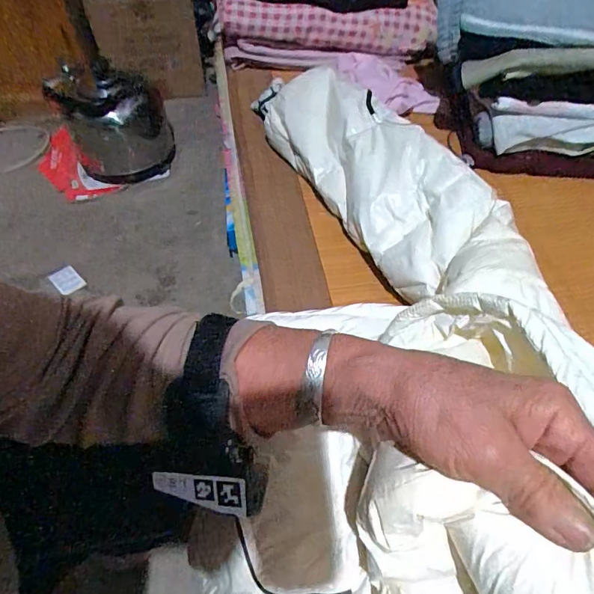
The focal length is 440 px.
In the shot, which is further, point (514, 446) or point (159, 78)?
point (159, 78)

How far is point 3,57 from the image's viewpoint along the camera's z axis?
3.443 feet

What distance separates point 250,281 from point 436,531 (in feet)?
1.087

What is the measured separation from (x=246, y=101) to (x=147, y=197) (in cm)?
42.7

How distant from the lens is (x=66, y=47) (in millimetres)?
1003

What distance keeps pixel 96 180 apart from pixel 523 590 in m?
1.209

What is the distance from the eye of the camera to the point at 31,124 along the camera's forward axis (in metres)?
1.099

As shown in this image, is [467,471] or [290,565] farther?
[290,565]

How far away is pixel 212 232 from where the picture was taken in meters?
1.024

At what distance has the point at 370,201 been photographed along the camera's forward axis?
0.492m

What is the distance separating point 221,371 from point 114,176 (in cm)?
103.7

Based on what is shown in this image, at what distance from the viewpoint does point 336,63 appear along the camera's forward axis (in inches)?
29.33

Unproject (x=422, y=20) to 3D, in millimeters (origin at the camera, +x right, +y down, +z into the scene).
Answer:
(205, -453, 728)

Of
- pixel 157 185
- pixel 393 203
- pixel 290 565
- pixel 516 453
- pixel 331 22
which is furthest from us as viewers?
pixel 157 185

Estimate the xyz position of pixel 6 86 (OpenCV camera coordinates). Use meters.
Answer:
(-0.714, -0.518, 1.091)

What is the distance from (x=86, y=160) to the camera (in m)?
1.109

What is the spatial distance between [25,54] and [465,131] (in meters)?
1.011

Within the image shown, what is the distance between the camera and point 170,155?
111.6 cm

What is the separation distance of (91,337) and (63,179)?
106.6 cm

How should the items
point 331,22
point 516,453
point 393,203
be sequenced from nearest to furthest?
point 516,453 → point 393,203 → point 331,22

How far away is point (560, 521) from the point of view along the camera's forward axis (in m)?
0.189

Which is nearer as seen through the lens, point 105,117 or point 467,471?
point 467,471

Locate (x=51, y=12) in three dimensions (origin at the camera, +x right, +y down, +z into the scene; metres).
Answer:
(-0.533, -0.619, 0.966)
